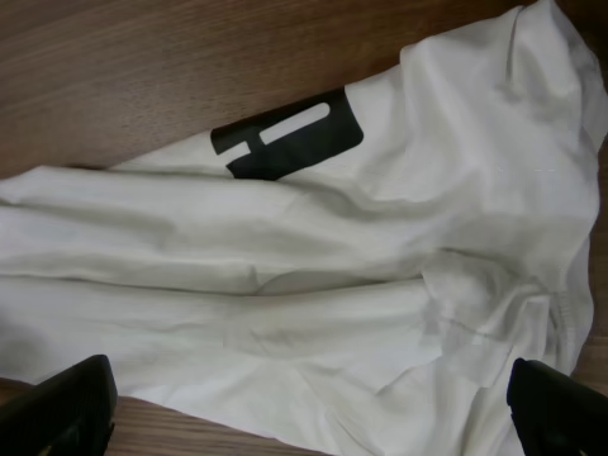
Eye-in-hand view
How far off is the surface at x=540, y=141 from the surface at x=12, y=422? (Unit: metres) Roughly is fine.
~0.18 m

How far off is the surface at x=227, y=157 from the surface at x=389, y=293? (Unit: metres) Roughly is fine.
~0.12 m

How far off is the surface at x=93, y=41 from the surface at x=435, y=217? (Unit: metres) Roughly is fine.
~0.24 m

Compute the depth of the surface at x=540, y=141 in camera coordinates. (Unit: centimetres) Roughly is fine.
~16 cm

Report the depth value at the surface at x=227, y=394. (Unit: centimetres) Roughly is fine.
~28 cm

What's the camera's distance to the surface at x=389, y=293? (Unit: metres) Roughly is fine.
~0.21 m

